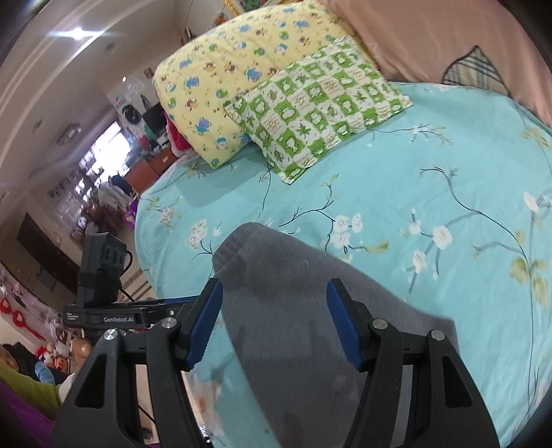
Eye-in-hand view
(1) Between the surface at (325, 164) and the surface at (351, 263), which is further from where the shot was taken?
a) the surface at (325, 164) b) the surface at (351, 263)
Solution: a
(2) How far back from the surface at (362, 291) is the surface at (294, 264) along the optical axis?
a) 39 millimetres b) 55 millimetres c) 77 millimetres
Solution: a
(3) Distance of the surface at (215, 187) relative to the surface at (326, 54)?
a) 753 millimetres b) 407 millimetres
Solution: b
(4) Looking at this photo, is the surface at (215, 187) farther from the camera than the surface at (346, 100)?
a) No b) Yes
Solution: b
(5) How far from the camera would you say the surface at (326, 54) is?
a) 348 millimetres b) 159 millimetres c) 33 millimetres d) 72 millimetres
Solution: a
